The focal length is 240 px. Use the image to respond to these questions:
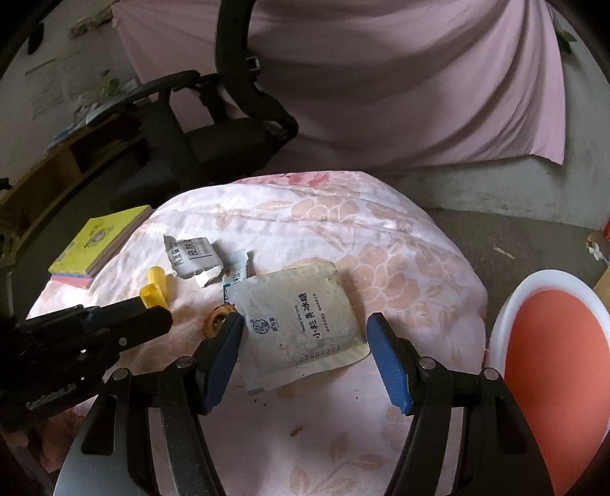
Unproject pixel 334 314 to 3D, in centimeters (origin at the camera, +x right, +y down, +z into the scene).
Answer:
(1.7, 3.3, 12.4)

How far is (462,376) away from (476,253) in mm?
980

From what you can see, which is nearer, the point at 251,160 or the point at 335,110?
the point at 251,160

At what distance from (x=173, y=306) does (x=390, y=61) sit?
0.890m

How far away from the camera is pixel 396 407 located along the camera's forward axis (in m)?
0.085

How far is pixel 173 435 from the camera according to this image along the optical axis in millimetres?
40

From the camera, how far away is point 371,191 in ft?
0.707

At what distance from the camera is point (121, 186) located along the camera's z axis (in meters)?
0.457

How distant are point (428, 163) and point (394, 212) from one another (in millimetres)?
836

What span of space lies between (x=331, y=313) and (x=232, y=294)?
0.057 m

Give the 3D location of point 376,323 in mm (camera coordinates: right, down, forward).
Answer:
(35, 32, 103)

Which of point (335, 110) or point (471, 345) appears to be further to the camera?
point (335, 110)

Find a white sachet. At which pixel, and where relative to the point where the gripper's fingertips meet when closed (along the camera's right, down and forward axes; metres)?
(300, 324), offset (-0.002, 0.000, -0.009)

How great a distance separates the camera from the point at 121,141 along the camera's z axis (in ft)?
2.090

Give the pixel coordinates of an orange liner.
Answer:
(559, 369)

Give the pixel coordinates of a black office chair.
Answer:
(198,145)

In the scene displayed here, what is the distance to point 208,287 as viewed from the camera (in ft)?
0.533

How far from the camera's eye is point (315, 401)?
0.096m

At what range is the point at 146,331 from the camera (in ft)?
0.355

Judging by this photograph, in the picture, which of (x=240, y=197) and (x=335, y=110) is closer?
(x=240, y=197)
